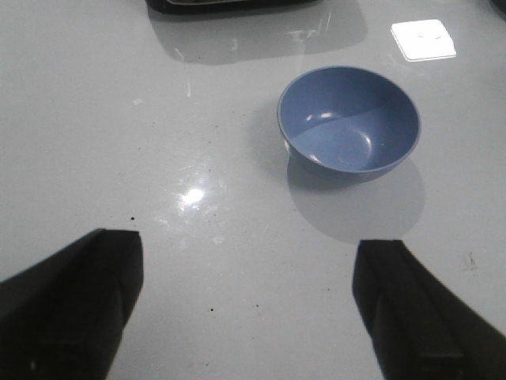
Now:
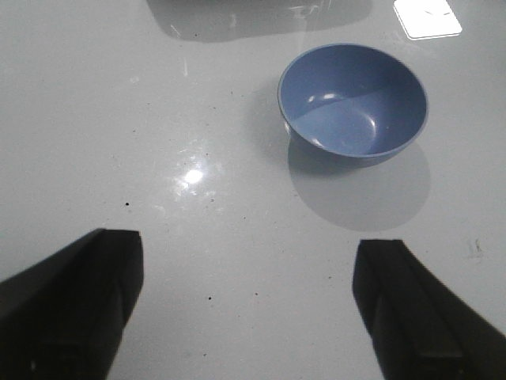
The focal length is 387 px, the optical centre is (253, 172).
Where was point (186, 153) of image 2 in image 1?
[189, 169]
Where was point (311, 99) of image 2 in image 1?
[309, 118]
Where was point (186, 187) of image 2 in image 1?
[189, 202]
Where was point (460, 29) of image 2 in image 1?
[454, 51]
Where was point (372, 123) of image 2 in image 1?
[368, 140]
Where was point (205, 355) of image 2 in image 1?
[207, 365]
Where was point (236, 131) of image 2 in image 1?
[238, 148]
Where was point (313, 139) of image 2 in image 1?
[311, 156]
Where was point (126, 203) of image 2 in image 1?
[132, 218]
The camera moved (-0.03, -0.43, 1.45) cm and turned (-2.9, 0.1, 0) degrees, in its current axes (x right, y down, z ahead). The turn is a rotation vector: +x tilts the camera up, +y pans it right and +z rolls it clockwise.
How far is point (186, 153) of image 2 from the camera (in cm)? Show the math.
In image 1: (189, 169)
Lens distortion: small
Without the rotation = (189, 169) rotated by (2.9, -0.1, 0) degrees = (188, 149)
Parallax in y = 149 − 153 = -4 px, too small to triangulate
Depth ≈ 38.8 cm
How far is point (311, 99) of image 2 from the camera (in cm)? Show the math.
In image 1: (309, 118)
Lens distortion: small
Without the rotation = (309, 118) rotated by (2.9, -0.1, 0) degrees = (309, 98)
Parallax in x = 309 − 311 = -2 px, too small to triangulate
Depth ≈ 41.1 cm
